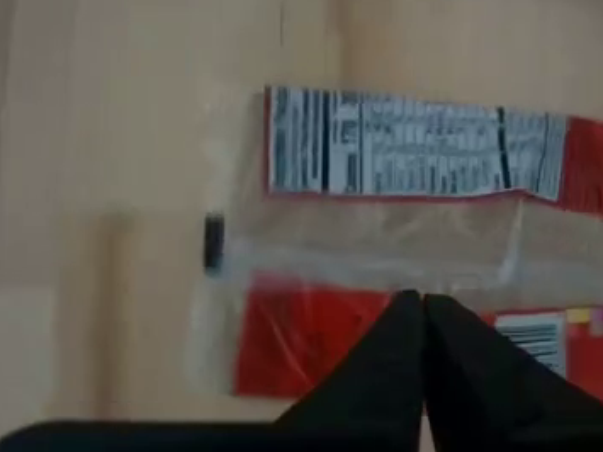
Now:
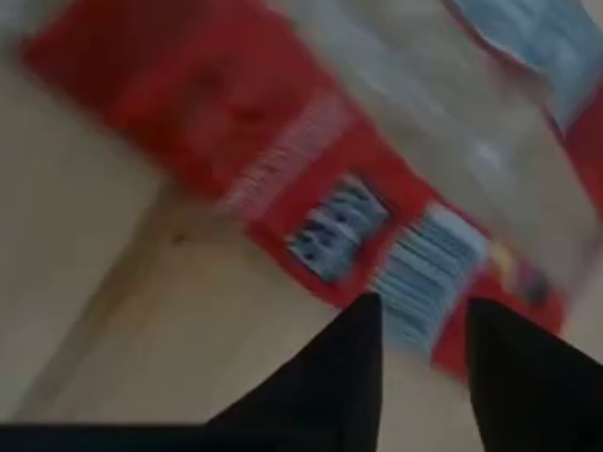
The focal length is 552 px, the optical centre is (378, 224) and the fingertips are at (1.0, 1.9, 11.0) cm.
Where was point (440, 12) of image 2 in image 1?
[406, 207]
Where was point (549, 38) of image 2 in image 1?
[513, 156]
